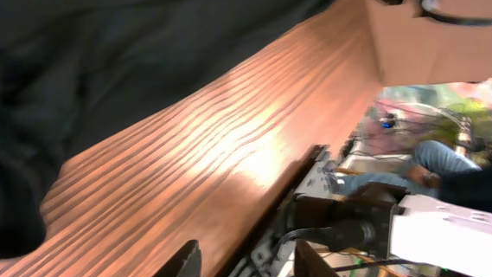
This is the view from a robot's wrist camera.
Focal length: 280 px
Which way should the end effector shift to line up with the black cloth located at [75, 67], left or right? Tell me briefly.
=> Hmm, left.
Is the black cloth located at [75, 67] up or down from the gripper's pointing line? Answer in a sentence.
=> Shift up.
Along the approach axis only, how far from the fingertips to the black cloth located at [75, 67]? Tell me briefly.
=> Around 164 millimetres forward.
